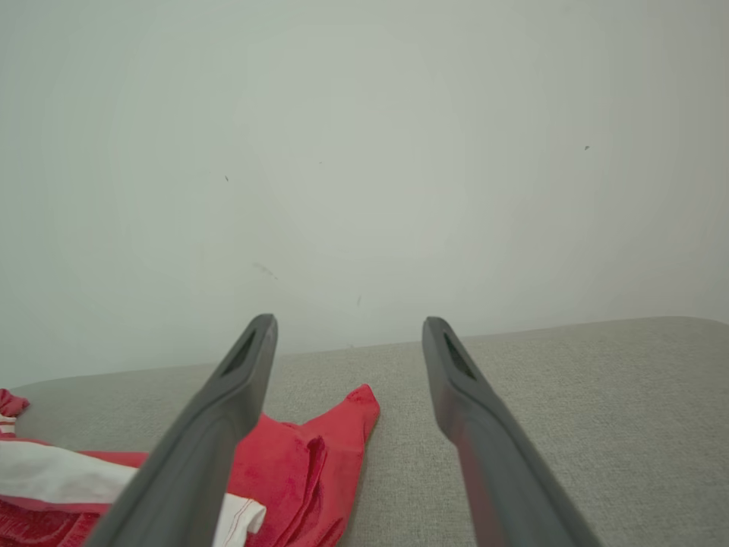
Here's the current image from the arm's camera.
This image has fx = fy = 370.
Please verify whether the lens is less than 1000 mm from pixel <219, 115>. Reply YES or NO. YES
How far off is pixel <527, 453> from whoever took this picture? Approximately 66 mm
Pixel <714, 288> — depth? Approximately 603 mm
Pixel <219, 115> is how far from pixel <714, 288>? Approximately 853 mm
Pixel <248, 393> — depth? Approximately 84 mm
